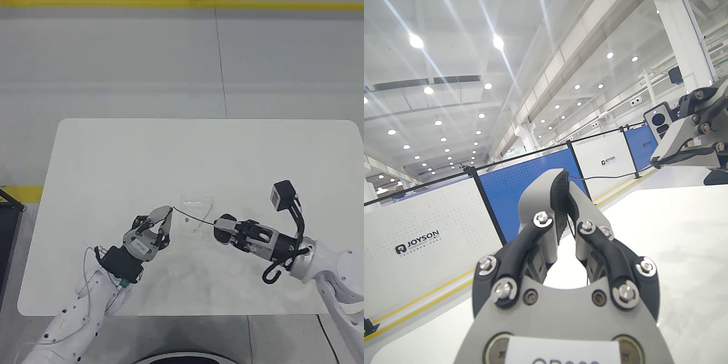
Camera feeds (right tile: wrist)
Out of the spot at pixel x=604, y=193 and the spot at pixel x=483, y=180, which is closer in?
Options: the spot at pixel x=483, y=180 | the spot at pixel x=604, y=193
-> the spot at pixel x=483, y=180
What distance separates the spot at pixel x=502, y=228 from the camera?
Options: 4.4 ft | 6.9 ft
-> 6.9 ft
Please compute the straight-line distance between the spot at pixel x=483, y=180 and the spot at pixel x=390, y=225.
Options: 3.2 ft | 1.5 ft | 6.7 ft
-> 3.2 ft
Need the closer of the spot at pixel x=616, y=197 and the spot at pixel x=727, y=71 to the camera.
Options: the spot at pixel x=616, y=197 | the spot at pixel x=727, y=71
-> the spot at pixel x=616, y=197
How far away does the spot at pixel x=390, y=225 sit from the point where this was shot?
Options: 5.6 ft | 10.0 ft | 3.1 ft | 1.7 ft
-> 5.6 ft
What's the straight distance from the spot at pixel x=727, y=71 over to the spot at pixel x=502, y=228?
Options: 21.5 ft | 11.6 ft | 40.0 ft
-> 21.5 ft
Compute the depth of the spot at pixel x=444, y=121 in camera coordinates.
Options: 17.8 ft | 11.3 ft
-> 17.8 ft
